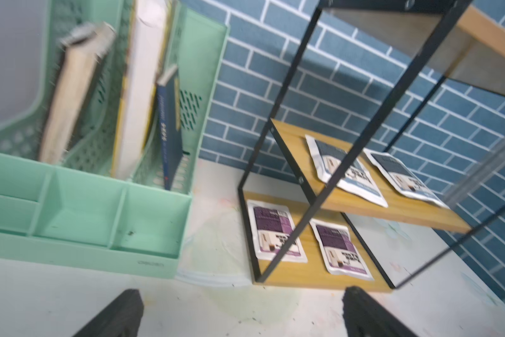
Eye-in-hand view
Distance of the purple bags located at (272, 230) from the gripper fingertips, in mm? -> Around 314 millimetres to the purple bags located at (272, 230).
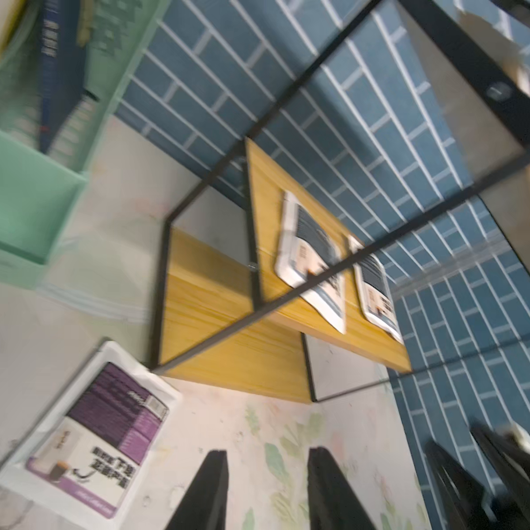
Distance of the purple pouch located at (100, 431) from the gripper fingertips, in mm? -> Around 238 millimetres to the purple pouch located at (100, 431).
